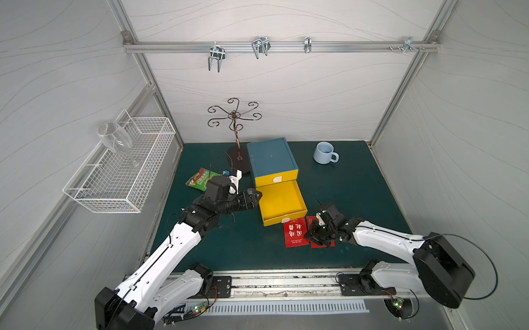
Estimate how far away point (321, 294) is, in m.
0.745
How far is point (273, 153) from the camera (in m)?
0.894
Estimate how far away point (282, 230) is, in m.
0.900
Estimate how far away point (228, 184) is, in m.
0.579
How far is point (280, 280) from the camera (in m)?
0.772
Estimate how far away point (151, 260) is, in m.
0.442
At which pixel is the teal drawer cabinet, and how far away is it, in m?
(273, 156), 0.879 m
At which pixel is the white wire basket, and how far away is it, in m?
(111, 181), 0.672 m
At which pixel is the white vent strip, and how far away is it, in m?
(207, 307), 0.688 m
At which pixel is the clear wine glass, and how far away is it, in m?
(120, 142), 0.631 m
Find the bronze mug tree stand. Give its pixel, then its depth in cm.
(235, 154), 108.1 cm
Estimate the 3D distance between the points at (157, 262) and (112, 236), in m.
0.414
